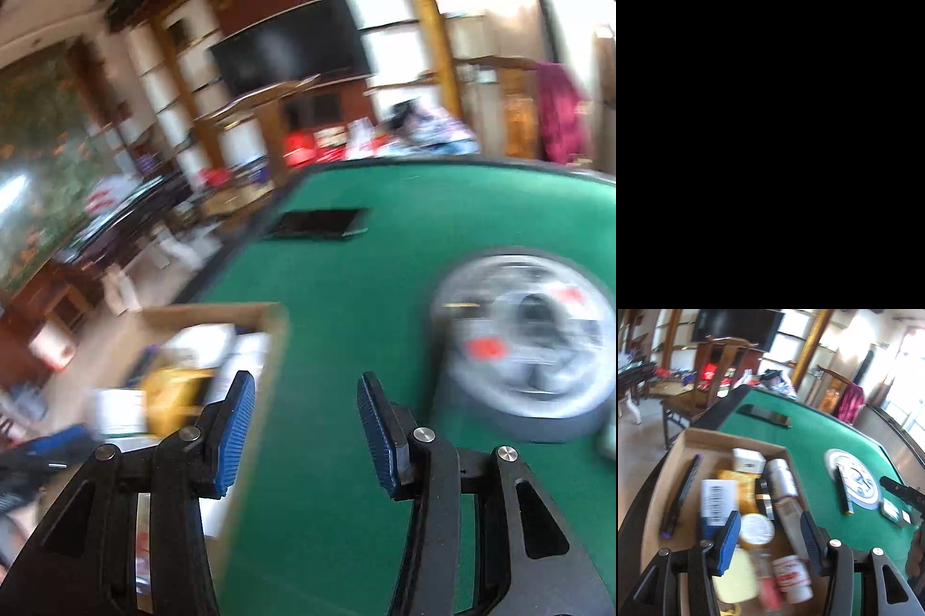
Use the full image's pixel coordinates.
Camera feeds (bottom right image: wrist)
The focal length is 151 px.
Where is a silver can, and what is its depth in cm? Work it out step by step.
Position in the image: (783, 478)
Edges: (769, 481), (792, 475)
Apparent size = sqrt((792 - 769)**2 + (481 - 475)**2) = 24 px
True size ~ 3.8 cm
Distance from the camera = focal length * true size / apparent size = 151 * 3.8 / 24 = 23.9 cm
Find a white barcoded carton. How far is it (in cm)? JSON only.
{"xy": [718, 500], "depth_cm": 13.6}
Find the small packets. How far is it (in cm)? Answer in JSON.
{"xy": [894, 513], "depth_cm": 30.0}
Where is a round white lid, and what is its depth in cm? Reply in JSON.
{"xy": [756, 527], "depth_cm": 15.8}
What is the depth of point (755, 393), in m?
0.558
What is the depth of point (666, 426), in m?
0.938
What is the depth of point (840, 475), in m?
0.342
